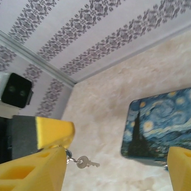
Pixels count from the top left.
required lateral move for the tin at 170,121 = right
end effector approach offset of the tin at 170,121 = 167 mm
